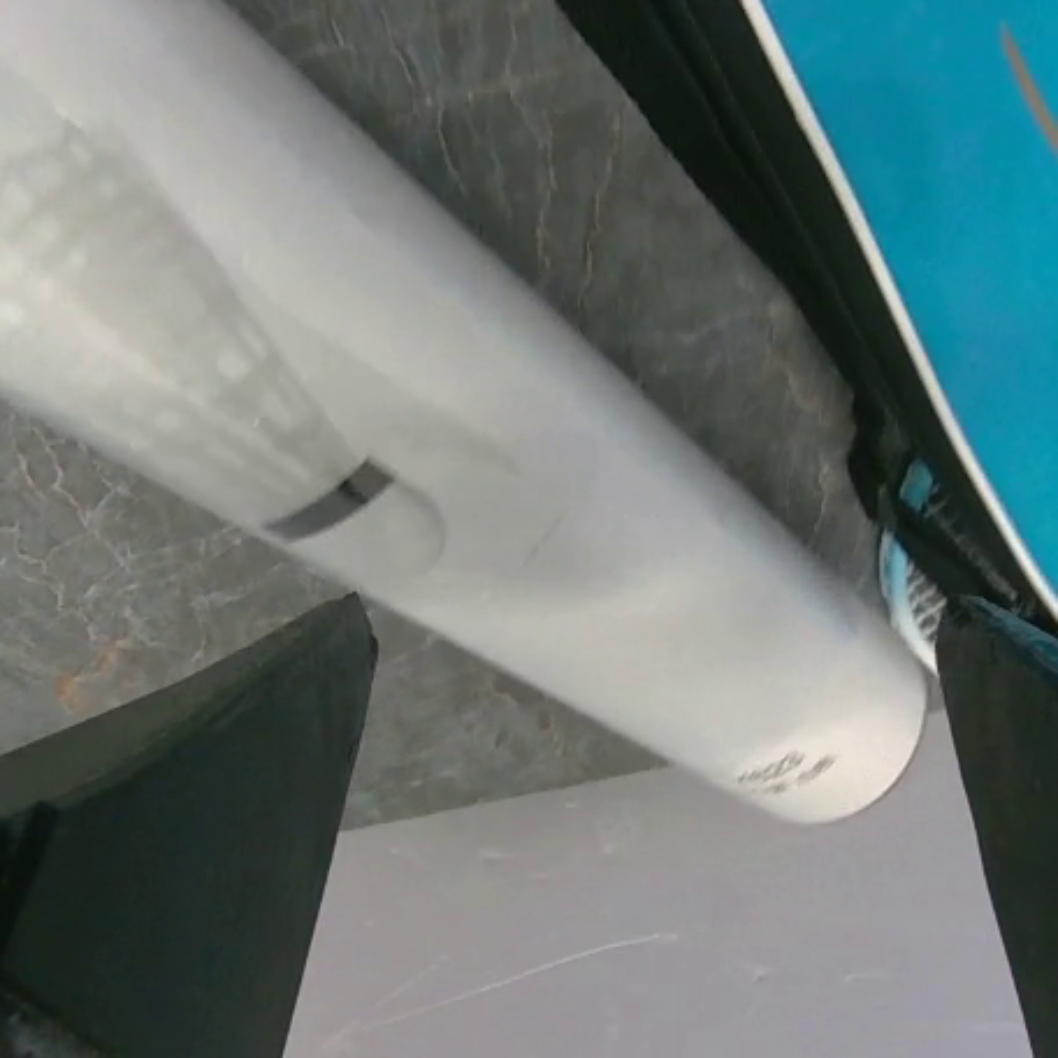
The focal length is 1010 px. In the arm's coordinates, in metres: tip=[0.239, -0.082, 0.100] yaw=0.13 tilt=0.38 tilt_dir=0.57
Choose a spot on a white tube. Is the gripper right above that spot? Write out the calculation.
White tube: at (8, 147)
Going straight down, the gripper lands at: (579, 462)
Offset right in the picture ≈ -0.066 m
Offset up in the picture ≈ 0.065 m
Picture right, in the arm's axes = (cos(yaw), sin(yaw)) = (cos(0.13), sin(0.13)) = (0.992, 0.130)
Picture up, in the arm's axes = (-sin(yaw), cos(yaw)) = (-0.130, 0.992)
Move = offset right × picture right + offset up × picture up = -0.066 × (0.992, 0.130) + 0.065 × (-0.130, 0.992) = (-0.074, 0.056) m
Goal = tip + move = (0.239, -0.082) + (-0.074, 0.056) = (0.165, -0.026) m
Length of the move = √((-0.074)² + 0.056²) = 0.093 m
Lined up (within 0.02 m)? 0.093 ≥ 0.02, so no
